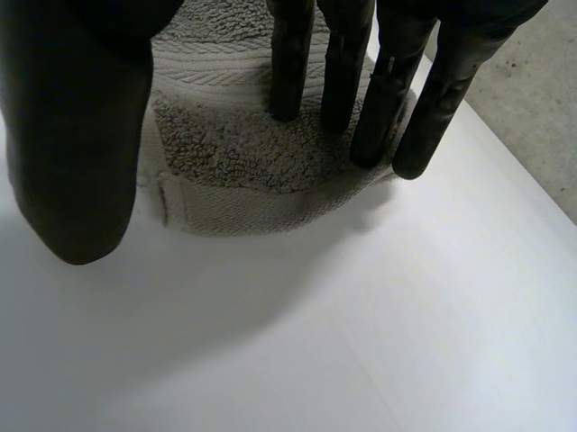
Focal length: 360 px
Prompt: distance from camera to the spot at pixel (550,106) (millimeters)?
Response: About 502 mm

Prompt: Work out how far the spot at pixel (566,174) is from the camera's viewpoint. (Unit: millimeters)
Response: About 506 mm

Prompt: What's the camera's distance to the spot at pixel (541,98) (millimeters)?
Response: About 506 mm

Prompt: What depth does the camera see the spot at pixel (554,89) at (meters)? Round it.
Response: About 0.49 m

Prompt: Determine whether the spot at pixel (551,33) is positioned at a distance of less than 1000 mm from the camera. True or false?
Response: True

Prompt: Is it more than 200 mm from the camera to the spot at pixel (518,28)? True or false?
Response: True

